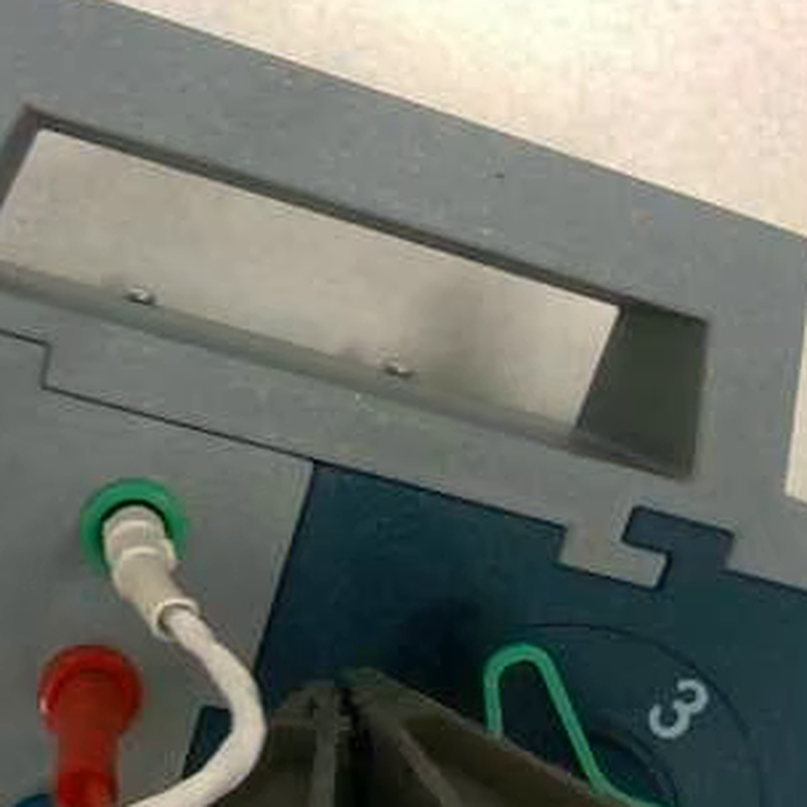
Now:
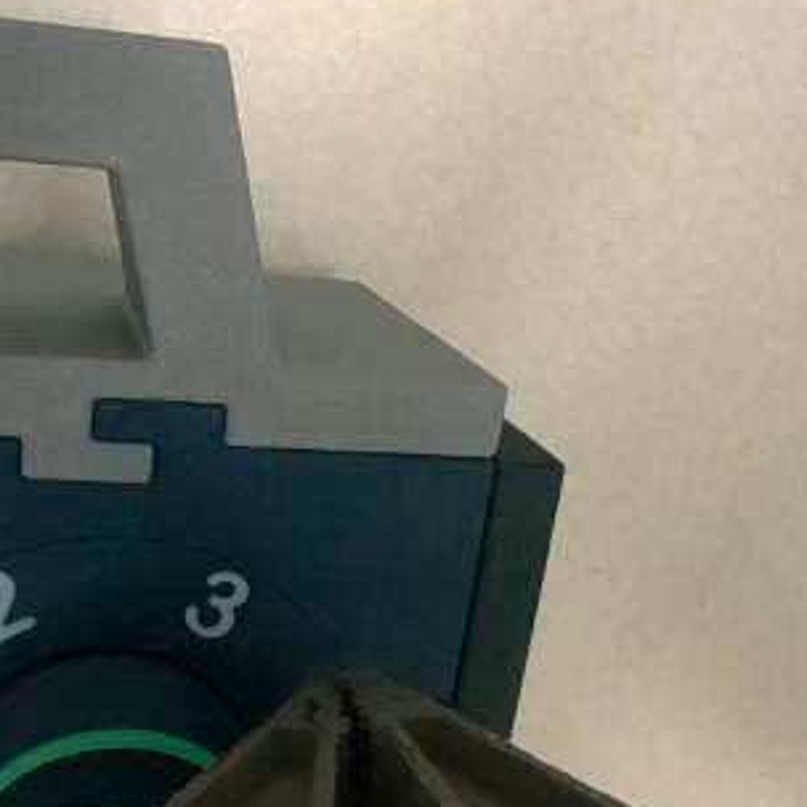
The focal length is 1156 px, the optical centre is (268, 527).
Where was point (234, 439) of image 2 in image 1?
[733, 564]
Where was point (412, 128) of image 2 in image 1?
hidden
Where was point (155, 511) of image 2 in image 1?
[651, 613]
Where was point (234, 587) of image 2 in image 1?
[697, 696]
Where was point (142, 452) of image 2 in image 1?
[657, 560]
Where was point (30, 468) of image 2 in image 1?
[566, 555]
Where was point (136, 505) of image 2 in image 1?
[638, 605]
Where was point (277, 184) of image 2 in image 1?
hidden
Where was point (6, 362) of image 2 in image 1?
[575, 461]
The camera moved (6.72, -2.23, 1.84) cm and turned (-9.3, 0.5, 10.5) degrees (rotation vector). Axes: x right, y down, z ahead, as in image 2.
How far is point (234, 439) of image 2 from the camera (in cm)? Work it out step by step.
In image 1: (733, 564)
Lens distortion: small
Corrected for the turn = (733, 564) rotated by (9.3, -0.5, -10.5) degrees = (709, 291)
Disparity in x = 709 − 234 = 475 px
Pixels from centre = 709 − 268 = 441 px
Depth = (focal length × move right − pixels from centre × move ahead) / disparity = (1156 × 6.72 − 441 × 1.84) / 475 = (7768.32 − 811.44) / 475 = 6956.88 / 475 = 14.6 cm
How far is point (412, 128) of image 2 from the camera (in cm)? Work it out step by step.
In image 1: hidden, so can't triangulate
Depth by eye ≈ 22.2 cm
